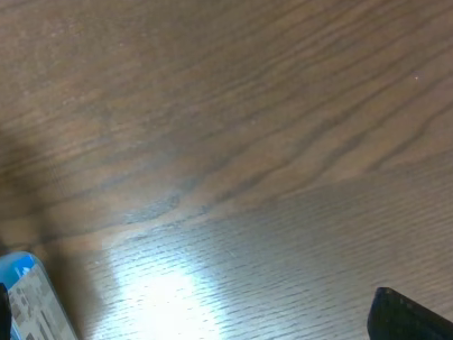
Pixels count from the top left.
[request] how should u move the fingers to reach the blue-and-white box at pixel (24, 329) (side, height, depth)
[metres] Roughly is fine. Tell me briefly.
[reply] 0.11 m left, 0.12 m down and 0.11 m forward in the hand's frame.
